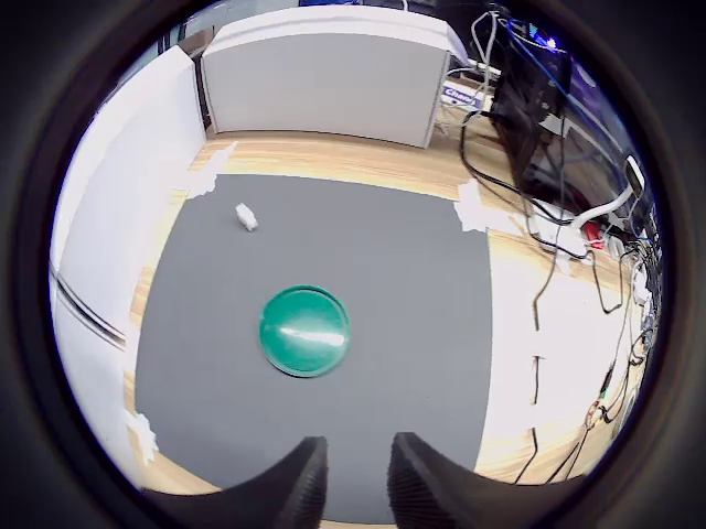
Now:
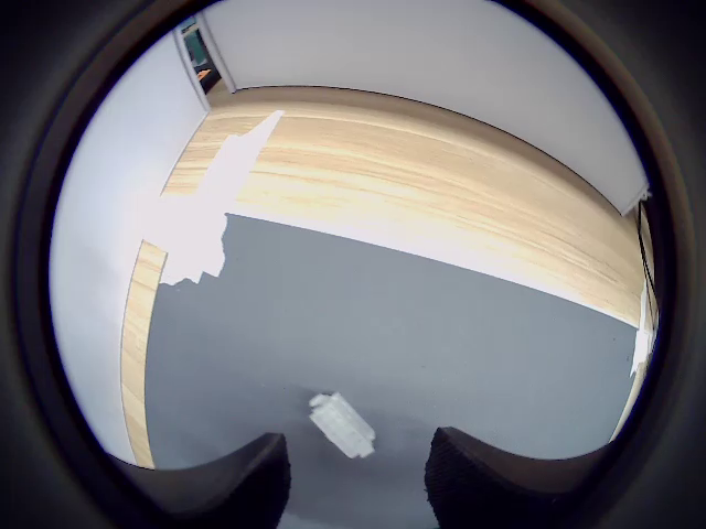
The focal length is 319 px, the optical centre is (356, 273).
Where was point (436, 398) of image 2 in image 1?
[282, 213]
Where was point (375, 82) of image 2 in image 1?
[273, 124]
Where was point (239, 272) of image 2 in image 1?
[221, 189]
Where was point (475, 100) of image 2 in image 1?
[311, 122]
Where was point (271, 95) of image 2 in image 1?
[234, 134]
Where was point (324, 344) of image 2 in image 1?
[246, 202]
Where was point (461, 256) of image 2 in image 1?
[295, 174]
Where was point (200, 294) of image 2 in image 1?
[205, 198]
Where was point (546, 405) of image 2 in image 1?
[341, 220]
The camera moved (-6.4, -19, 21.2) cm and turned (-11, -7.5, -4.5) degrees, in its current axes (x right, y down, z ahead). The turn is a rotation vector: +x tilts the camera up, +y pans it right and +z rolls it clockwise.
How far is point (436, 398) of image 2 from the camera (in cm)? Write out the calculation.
In image 1: (282, 213)
Lens distortion: too large to triangulate
Depth by eye: about 11.9 cm
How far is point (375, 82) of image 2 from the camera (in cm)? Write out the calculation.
In image 1: (273, 124)
Lens distortion: too large to triangulate
Depth by eye: about 15.2 cm
